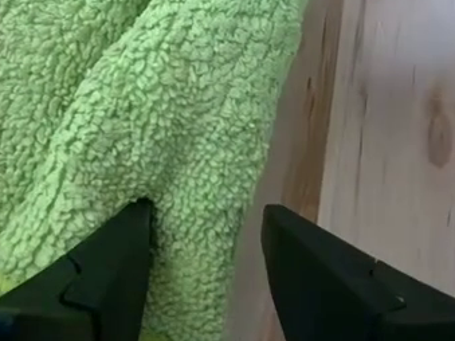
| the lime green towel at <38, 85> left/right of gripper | left |
